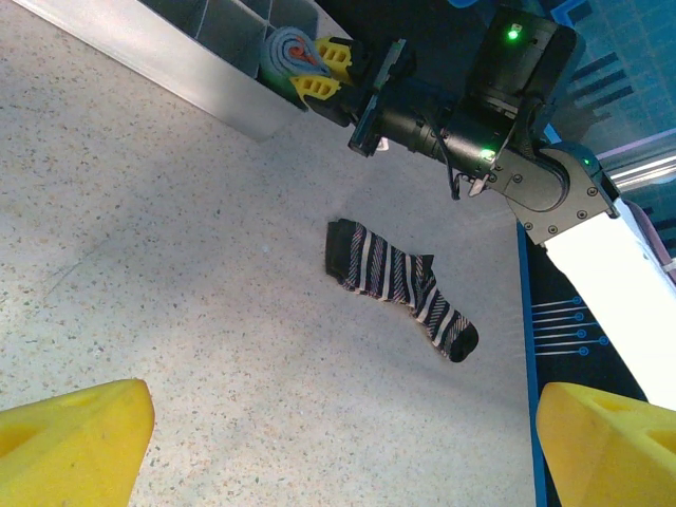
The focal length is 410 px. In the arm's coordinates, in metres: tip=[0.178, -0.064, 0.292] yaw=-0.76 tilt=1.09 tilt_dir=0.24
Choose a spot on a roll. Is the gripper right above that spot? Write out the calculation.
Roll: pixel (290, 51)
Where the gripper would land: (50, 404)
Error right in the image ≈ 0.096 m
Error up in the image ≈ 0.305 m
Image right, in the arm's axes = (cos(yaw), sin(yaw)) = (cos(-0.76), sin(-0.76)) = (0.725, -0.689)
Image up, in the arm's axes = (-sin(yaw), cos(yaw)) = (0.689, 0.725)
Move = error right × image right + error up × image up = 0.096 × (0.725, -0.689) + 0.305 × (0.689, 0.725) = (0.280, 0.155) m
Target = tip + move = (0.178, -0.064) + (0.280, 0.155) = (0.458, 0.091) m
Length of the move = √(0.280² + 0.155²) = 0.320 m
Lined up (within 0.02 m)? 0.320 ≥ 0.02, so no
